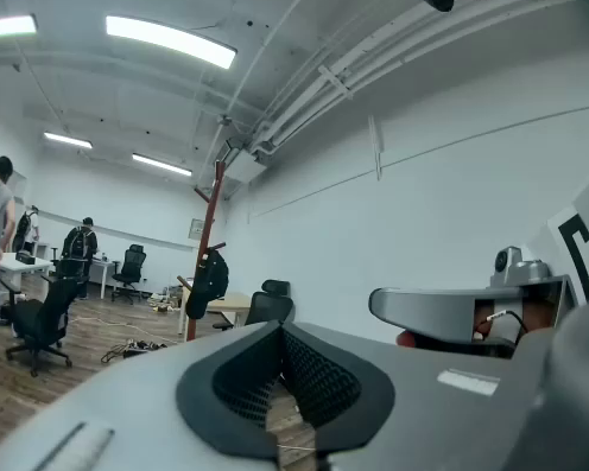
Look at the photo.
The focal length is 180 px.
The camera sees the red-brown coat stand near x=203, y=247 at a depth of 0.69 meters.
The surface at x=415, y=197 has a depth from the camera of 1.17 meters.
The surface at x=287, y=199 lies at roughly 2.58 meters from the camera.
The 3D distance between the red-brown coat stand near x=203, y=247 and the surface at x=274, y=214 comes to 2.14 meters.
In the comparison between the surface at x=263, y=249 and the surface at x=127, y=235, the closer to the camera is the surface at x=263, y=249.
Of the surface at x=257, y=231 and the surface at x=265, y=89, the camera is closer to the surface at x=265, y=89.
